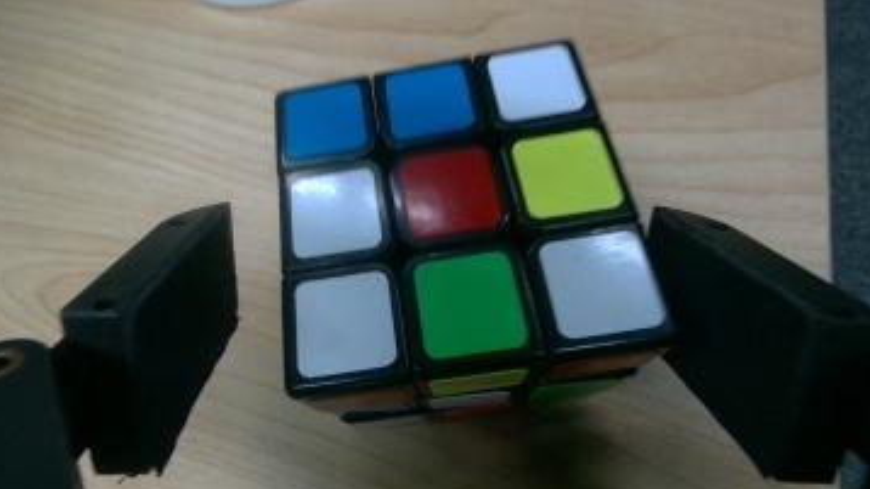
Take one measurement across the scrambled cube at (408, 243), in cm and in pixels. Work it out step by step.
Physical size: about 4.7 cm
Opposite edges: (283, 265), (632, 205)
Apparent size = sqrt((632 - 283)^2 + (265 - 205)^2) = 354 px
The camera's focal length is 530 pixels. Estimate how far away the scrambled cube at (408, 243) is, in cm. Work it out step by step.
Distance from the camera = focal length * physical size / apparent size = 530 * 4.7 / 354 = 7.0 cm
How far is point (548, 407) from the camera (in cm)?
12.0
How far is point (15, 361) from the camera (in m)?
0.061
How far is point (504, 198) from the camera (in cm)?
7.3
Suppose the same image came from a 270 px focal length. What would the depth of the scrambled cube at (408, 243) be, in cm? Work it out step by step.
Distance from the camera = focal length * physical size / apparent size = 270 * 4.7 / 354 = 3.6 cm
